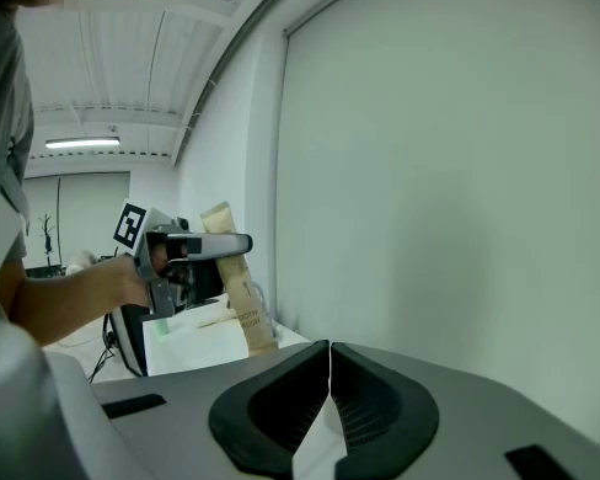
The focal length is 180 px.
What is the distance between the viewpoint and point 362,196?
22.16 inches

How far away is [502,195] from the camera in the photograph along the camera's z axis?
0.883ft

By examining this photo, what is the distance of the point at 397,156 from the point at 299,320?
0.765 meters

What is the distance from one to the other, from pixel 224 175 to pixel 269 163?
33.5cm

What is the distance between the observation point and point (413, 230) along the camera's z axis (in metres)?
0.445

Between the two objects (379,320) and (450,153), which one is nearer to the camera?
(450,153)

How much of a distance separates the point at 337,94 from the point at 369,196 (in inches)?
17.48

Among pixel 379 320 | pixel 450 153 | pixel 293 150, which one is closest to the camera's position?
pixel 450 153

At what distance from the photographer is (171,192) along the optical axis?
3338 millimetres

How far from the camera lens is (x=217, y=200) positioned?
3.808ft

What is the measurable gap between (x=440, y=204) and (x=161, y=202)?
4206 millimetres

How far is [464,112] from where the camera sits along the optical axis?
310 millimetres

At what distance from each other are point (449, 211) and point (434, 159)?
14.4cm

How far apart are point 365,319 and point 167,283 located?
567mm

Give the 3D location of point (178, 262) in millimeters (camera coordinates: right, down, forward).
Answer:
(-153, 27, 220)

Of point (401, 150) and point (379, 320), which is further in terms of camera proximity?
point (379, 320)

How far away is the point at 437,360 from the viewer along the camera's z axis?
387 millimetres

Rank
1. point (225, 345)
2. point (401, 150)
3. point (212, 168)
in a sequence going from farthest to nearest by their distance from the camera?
point (212, 168), point (225, 345), point (401, 150)

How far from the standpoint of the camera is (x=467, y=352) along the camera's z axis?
1.058ft

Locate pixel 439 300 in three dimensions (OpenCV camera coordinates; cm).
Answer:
(36.4, 16.2, 39.2)

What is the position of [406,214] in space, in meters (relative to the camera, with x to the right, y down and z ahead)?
(0.291, -0.073, 0.458)

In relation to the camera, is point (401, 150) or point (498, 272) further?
point (401, 150)

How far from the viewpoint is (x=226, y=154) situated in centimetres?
102.3
